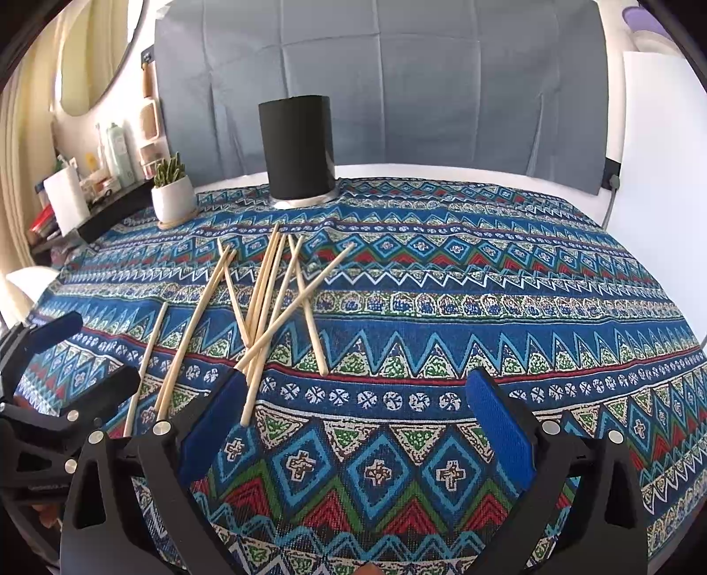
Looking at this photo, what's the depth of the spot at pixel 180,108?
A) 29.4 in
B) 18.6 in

B

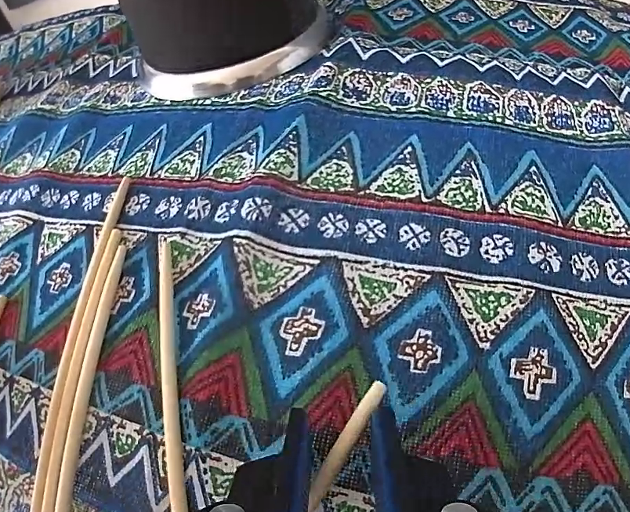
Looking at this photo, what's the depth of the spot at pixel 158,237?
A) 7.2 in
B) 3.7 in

A

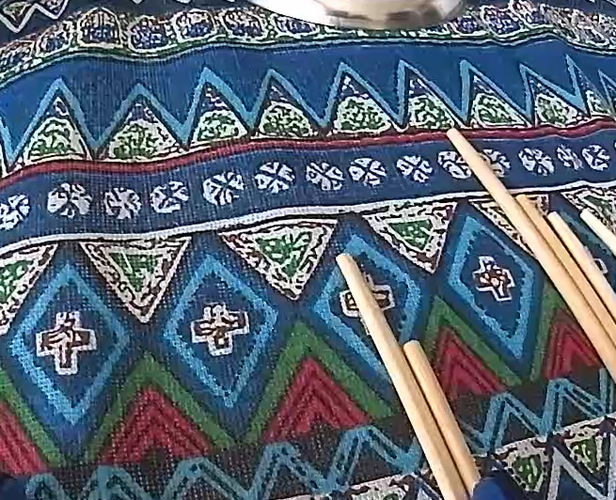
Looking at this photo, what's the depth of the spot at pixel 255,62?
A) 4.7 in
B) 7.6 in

B

